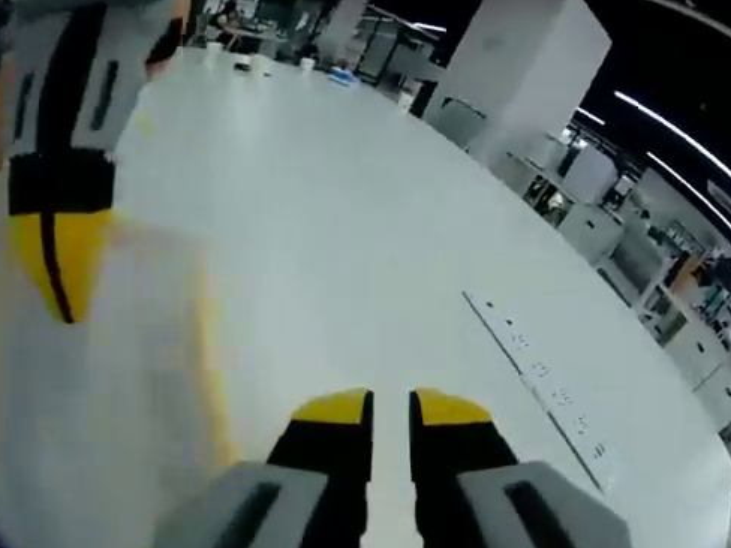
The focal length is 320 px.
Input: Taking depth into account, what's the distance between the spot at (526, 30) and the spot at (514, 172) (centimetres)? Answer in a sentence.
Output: A straight line from the spot at (526, 30) to the spot at (514, 172) would be 146.2 cm long.
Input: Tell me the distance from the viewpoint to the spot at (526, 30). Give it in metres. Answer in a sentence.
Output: In this image, the depth of the spot at (526, 30) is roughly 1.933 m.
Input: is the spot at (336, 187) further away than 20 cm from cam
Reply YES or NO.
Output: YES
